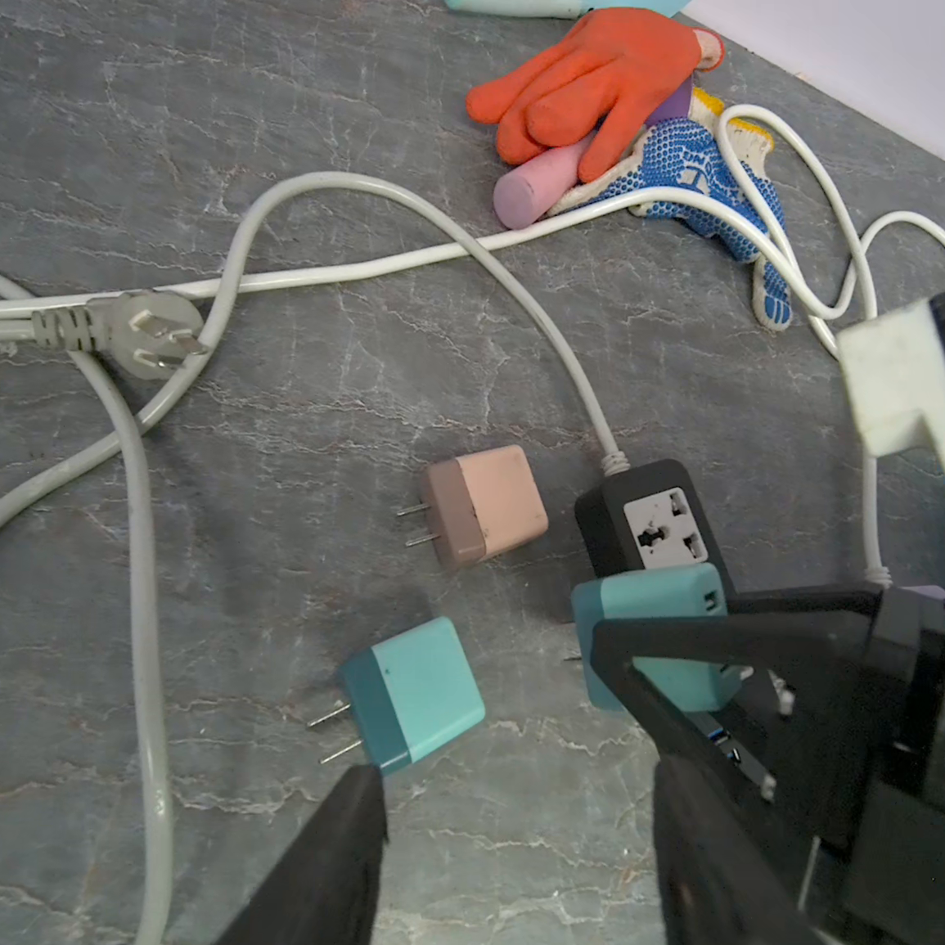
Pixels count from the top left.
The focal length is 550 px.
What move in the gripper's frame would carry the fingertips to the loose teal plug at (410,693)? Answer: Left by 3.5 cm, down by 6.9 cm, forward by 8.9 cm.
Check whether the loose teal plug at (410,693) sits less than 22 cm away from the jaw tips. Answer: Yes.
